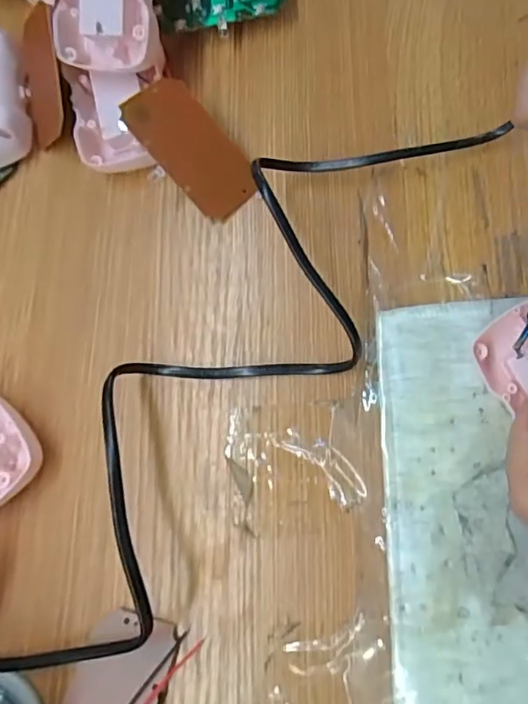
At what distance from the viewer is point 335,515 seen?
25.5cm

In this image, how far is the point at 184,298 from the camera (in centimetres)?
29.4

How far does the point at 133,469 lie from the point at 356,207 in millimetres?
169

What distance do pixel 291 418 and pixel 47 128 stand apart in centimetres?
21.4

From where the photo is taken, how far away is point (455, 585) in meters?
0.233

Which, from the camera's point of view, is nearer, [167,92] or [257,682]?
[257,682]

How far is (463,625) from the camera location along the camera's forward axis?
0.230 metres

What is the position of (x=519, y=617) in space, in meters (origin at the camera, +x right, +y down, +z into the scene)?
(0.108, 0.110, 0.223)

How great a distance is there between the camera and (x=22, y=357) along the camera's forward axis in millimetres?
311

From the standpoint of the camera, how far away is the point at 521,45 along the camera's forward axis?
0.267m

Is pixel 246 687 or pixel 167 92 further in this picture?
pixel 167 92

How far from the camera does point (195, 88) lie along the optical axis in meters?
0.315

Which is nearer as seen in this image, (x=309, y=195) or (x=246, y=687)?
(x=246, y=687)

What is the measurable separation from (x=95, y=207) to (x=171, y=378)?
103mm

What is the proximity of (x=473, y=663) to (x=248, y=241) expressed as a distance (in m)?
0.219

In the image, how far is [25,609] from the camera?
0.289m

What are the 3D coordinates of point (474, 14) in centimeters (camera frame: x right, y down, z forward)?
(12.2, -19.7, 28.0)

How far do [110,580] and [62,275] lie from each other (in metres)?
0.150

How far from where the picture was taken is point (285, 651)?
0.831 feet

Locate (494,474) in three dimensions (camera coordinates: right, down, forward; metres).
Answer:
(0.104, 0.054, 0.235)

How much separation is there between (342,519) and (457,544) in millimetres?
52
